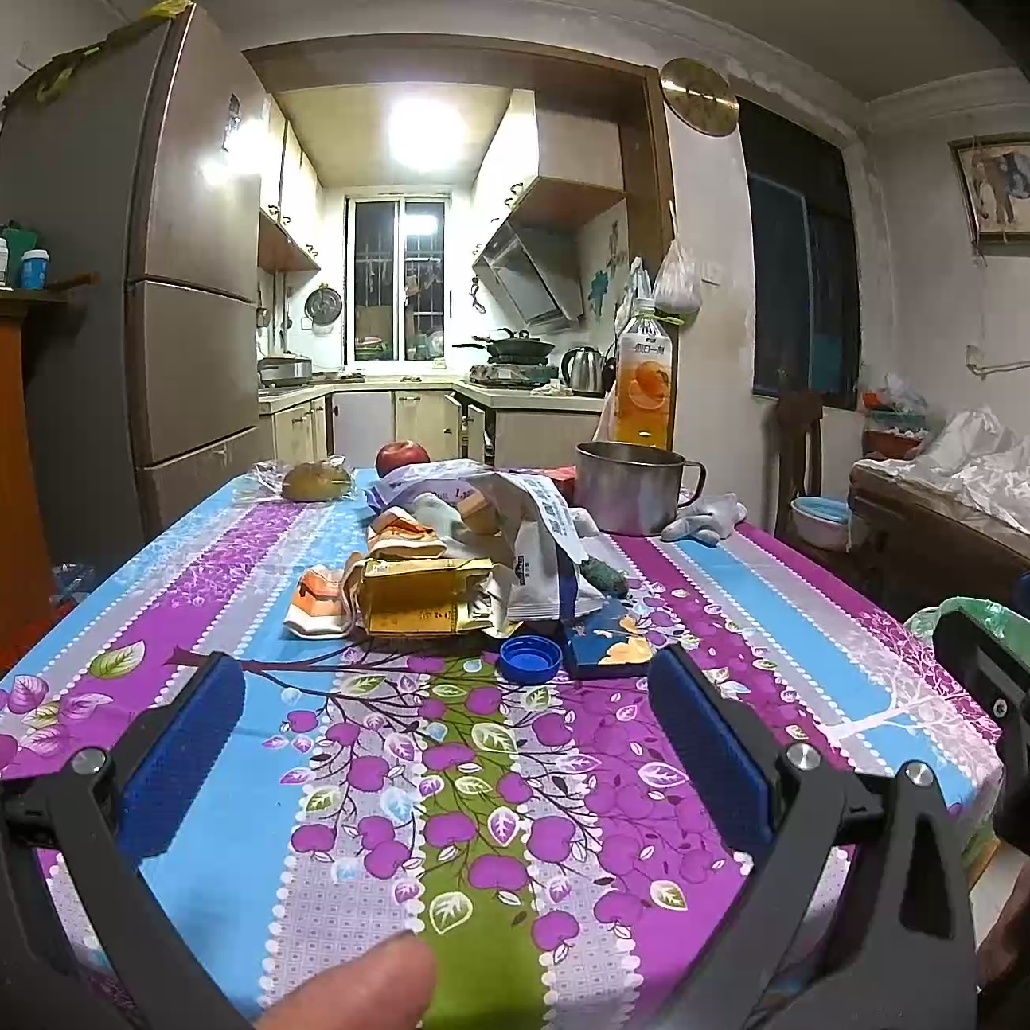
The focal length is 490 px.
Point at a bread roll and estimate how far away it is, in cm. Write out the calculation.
Pixel: (316, 481)
Edge pixels: (282, 481), (350, 481)
Apparent size = 350 - 282 = 68 px
Actual size: about 9.8 cm
Depth = focal length * actual size / apparent size = 490 * 9.8 / 68 = 70.6 cm
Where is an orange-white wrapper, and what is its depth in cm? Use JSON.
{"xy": [316, 605], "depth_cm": 35.2}
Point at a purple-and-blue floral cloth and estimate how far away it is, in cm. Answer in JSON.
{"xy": [364, 760], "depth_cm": 22.1}
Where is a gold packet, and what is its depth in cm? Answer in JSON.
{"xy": [423, 606], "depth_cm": 31.4}
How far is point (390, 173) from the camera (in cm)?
284.5
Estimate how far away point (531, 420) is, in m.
1.771
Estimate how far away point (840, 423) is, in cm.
160.9
